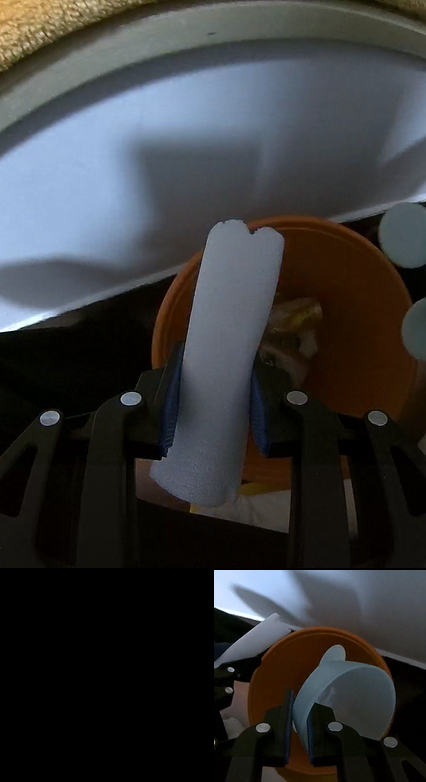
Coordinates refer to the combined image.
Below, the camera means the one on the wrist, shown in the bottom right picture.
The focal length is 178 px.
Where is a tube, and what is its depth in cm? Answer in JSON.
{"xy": [252, 643], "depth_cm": 19.2}
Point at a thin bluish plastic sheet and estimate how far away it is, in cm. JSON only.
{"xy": [353, 695], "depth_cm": 13.2}
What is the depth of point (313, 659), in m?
0.38
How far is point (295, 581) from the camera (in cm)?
26.5
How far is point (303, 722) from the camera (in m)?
0.09
